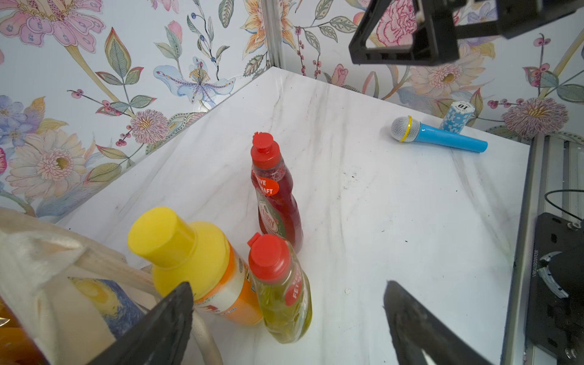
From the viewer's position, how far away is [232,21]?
58.7cm

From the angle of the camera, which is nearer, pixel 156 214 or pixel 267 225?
pixel 156 214

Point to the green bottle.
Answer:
(284, 293)

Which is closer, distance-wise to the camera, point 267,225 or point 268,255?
point 268,255

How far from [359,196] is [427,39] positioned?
0.994 ft

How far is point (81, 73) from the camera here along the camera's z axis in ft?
1.302

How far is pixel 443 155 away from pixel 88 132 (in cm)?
75.3

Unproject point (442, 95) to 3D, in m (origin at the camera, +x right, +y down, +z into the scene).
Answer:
(0.380, -0.192, 0.508)

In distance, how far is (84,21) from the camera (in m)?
0.374

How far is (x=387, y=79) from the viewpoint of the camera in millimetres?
564

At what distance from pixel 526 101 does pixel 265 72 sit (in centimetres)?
66.0

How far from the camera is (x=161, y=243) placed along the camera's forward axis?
0.111 meters

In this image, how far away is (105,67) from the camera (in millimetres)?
421

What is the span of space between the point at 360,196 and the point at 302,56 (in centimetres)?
51.8

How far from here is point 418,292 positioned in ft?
0.947

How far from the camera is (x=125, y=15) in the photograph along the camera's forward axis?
1.357 feet

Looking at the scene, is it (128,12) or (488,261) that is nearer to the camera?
(488,261)

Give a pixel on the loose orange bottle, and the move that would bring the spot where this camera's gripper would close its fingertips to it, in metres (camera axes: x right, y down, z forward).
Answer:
(202, 265), offset (-0.056, 0.003, 0.038)

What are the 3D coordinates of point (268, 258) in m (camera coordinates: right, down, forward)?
(-0.013, 0.048, 0.132)
